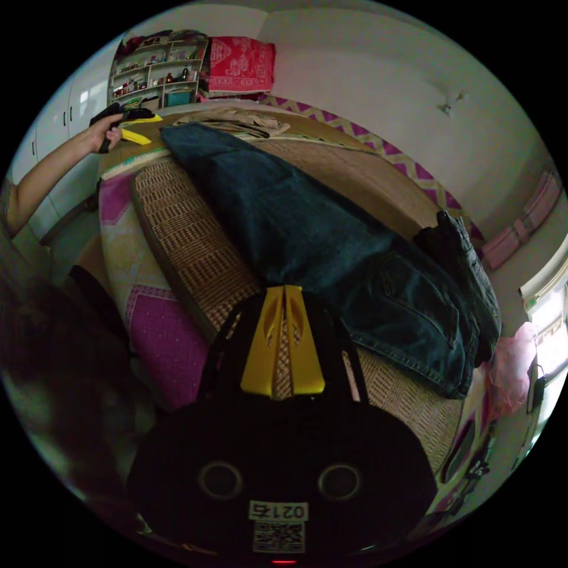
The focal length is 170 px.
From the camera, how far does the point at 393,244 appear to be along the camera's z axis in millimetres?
331

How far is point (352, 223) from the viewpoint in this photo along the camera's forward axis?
32.2 centimetres

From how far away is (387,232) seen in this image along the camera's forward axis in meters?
0.346

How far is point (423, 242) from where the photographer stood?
15.74 inches

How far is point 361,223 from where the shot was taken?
335mm

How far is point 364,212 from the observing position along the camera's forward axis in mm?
362

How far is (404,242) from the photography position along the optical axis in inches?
13.46

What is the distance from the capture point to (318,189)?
0.355 meters
